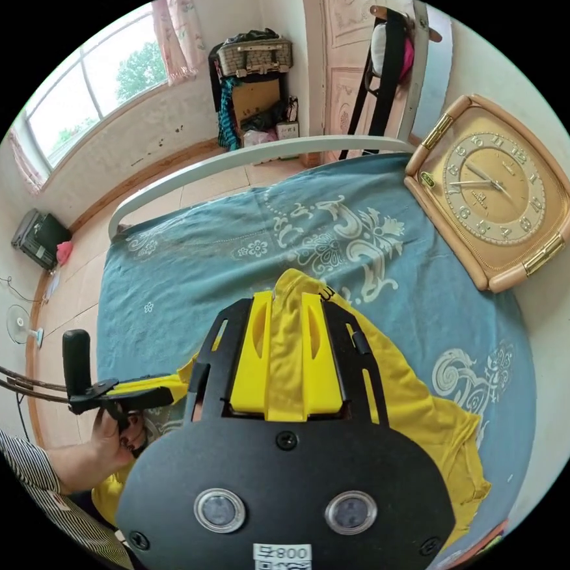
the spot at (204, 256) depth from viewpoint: 13 in
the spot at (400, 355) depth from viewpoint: 8 in
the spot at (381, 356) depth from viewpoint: 9 in
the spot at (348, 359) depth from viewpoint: 3 in
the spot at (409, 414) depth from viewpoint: 7 in
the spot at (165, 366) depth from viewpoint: 9 in
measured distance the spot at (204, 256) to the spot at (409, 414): 17 in
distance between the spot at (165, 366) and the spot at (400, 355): 14 in
